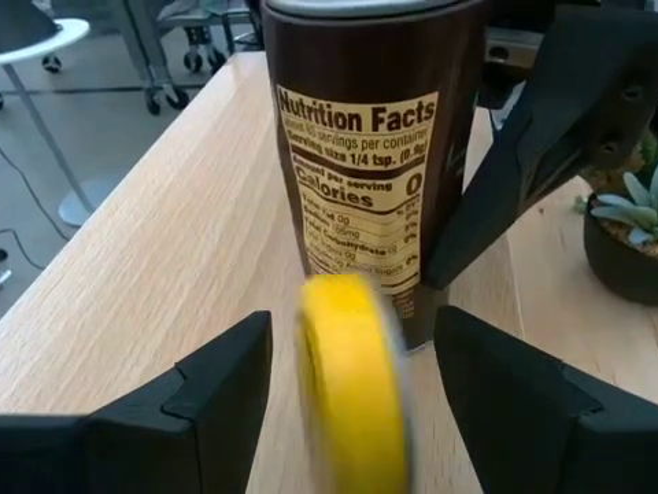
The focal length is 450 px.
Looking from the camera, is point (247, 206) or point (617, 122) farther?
point (247, 206)

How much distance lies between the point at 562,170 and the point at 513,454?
83 mm

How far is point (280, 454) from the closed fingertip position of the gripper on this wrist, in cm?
4.6

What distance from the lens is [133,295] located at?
6.90 inches

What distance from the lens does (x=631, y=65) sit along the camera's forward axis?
0.11 m

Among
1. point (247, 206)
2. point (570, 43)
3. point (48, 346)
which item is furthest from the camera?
point (247, 206)

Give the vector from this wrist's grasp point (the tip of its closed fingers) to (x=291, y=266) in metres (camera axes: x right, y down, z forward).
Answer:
(-0.023, -0.012, 0.069)

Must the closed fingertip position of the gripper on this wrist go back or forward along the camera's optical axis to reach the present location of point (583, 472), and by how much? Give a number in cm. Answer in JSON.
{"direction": "back", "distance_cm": 5.3}

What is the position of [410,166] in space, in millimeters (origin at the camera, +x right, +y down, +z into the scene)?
(18, -18, 101)

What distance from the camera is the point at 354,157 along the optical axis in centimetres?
9.8

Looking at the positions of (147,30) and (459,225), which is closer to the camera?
(459,225)

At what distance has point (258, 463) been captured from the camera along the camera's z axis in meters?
0.12

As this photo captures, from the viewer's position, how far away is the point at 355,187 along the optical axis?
104 mm

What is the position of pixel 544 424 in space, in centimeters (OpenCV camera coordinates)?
(3.1, 2.6, 6.4)

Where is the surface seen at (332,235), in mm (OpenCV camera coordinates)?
(1, -3, 118)

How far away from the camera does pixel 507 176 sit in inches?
4.55

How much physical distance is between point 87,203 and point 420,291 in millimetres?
1981

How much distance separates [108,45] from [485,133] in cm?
391.9

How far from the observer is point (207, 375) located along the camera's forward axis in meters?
0.07

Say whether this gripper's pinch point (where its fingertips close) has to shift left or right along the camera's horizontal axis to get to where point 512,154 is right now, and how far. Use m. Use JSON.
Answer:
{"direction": "right", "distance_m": 0.040}

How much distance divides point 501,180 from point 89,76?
3505 millimetres

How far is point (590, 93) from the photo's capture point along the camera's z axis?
0.11 metres

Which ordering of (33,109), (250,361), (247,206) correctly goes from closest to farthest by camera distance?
(250,361), (247,206), (33,109)

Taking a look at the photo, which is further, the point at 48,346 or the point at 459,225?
the point at 48,346

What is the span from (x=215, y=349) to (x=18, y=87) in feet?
6.06

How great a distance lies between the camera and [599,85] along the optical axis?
0.11 metres

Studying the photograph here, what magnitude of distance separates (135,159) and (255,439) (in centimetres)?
225.7
